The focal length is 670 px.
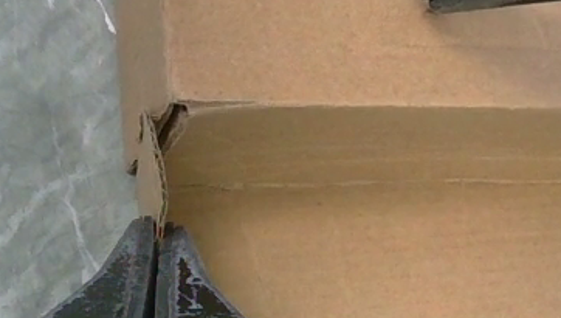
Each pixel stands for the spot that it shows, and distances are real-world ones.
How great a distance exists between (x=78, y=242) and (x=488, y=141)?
0.354 ft

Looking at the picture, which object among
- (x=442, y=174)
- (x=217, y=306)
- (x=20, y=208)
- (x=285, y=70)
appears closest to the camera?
(x=217, y=306)

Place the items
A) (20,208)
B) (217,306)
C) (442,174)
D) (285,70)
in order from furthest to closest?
(442,174) → (20,208) → (285,70) → (217,306)

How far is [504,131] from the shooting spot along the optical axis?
170 mm

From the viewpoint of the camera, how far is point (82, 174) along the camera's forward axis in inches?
6.96

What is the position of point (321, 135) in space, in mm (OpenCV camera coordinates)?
(9, -5, 155)

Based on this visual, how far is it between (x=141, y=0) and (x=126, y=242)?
5.7cm

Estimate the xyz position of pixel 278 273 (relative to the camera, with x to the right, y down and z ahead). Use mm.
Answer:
(-1, 31, 182)

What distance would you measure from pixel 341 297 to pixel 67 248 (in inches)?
2.97

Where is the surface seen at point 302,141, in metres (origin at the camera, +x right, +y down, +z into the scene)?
(0.005, -0.004, 0.156)

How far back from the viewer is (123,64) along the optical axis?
0.569ft

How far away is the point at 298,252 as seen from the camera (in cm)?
18.5

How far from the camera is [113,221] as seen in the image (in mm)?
176

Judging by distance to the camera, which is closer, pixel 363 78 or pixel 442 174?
pixel 363 78

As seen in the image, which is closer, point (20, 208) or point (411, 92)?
point (411, 92)

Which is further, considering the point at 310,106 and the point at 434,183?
the point at 434,183

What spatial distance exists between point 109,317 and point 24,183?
0.095 meters

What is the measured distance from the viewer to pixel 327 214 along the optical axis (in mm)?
190

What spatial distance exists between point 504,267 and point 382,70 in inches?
3.56

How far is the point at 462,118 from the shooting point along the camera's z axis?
158 millimetres

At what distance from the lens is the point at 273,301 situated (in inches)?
7.10

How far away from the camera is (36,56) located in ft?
0.591

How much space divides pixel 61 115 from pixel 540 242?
5.75 inches
